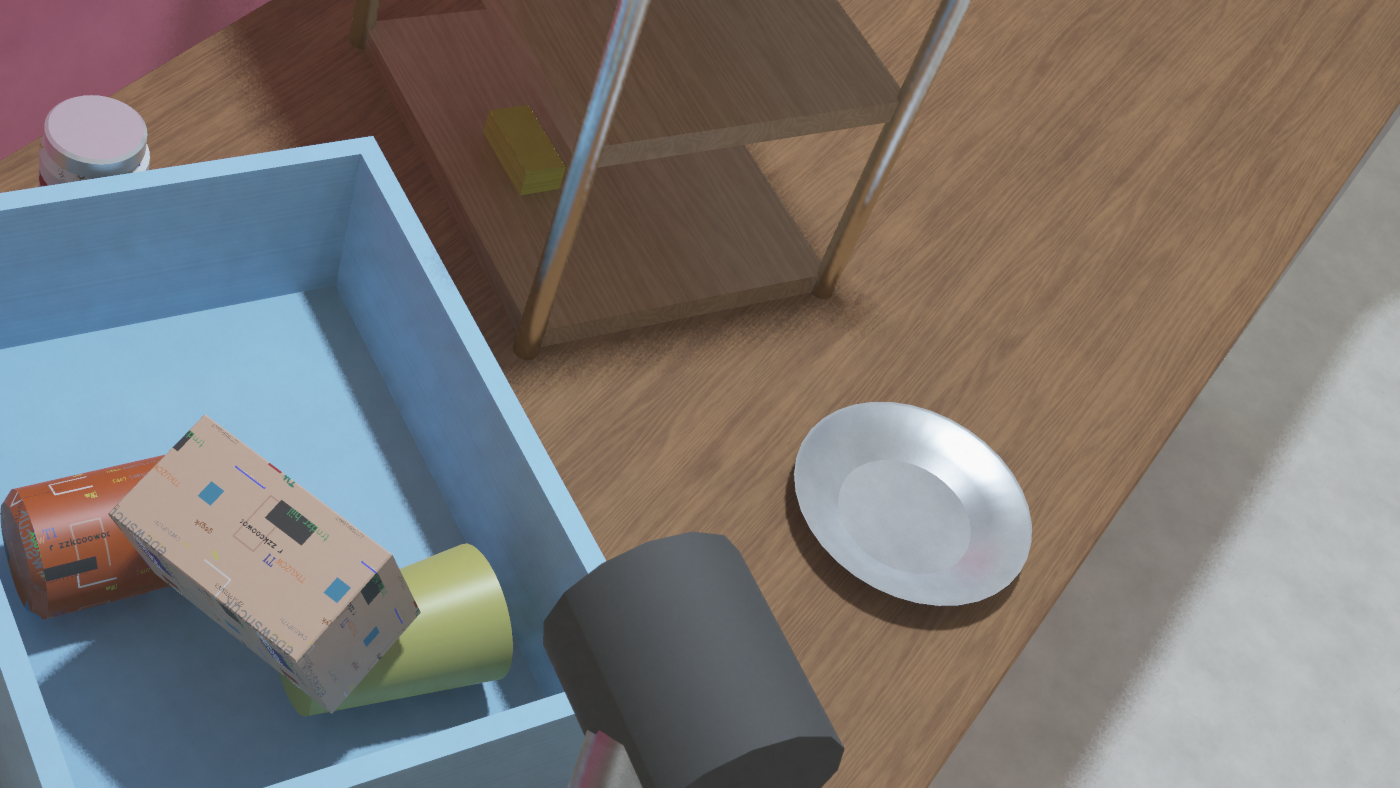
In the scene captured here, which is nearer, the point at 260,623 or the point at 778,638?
the point at 778,638

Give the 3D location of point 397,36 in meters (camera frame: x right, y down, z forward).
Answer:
(-0.216, -0.255, 1.393)

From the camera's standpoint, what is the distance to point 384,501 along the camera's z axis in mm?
1150

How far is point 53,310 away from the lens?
1141 mm

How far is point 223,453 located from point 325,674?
12.0 cm

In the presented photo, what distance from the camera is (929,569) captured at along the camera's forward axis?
122.9cm

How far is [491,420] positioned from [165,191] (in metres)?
0.231

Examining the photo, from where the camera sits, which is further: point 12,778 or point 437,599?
point 437,599

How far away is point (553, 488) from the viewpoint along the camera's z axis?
1041 millimetres

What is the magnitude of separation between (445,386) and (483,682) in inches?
6.88

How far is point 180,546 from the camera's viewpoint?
0.940 metres

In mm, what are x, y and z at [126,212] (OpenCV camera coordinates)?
(-325, -103, 1107)

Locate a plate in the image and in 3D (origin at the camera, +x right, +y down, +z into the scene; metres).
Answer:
[913, 503], at (0.138, 0.071, 1.260)

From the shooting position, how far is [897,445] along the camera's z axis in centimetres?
128.3

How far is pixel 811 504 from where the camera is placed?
1.219 metres

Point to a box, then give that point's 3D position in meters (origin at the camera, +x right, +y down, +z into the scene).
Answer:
(268,562), at (-0.206, 0.081, 0.934)

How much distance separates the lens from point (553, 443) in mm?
1217

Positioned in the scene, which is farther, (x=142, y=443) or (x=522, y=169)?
(x=522, y=169)

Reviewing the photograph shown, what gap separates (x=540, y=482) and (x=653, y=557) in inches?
15.80
